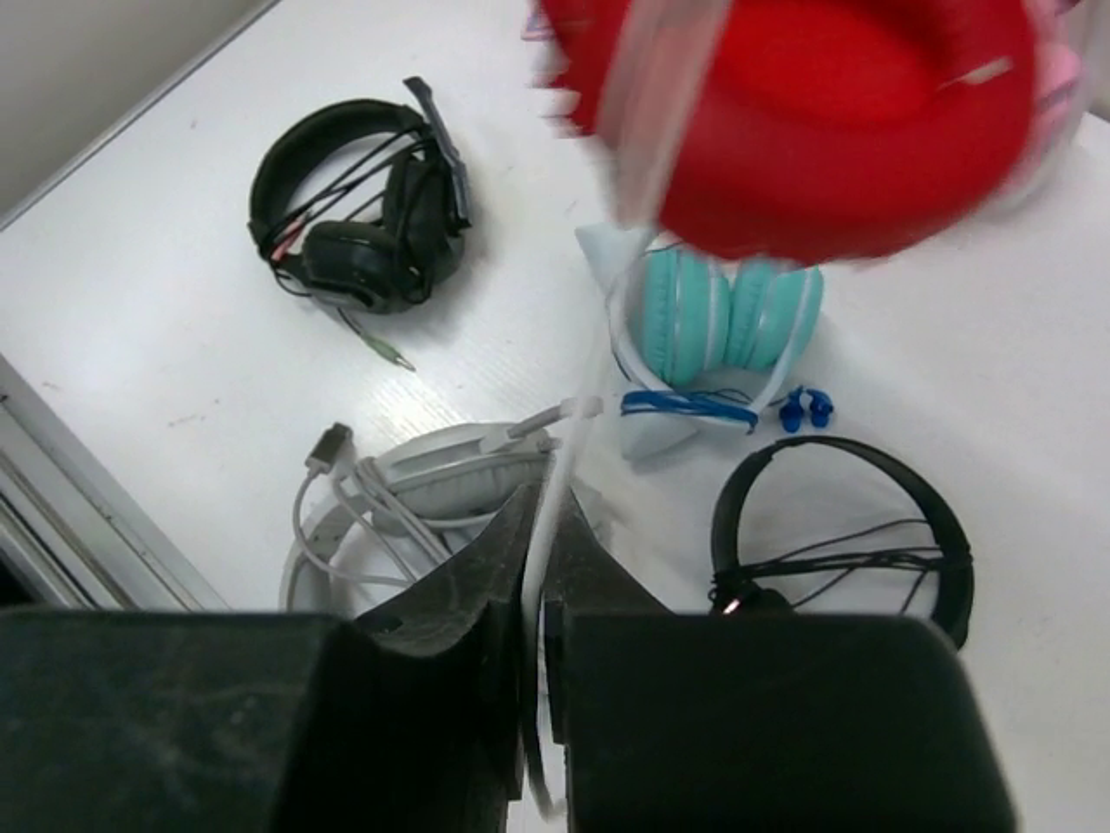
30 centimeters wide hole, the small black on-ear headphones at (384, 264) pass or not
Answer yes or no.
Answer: yes
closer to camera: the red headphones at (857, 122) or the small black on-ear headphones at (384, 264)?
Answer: red headphones
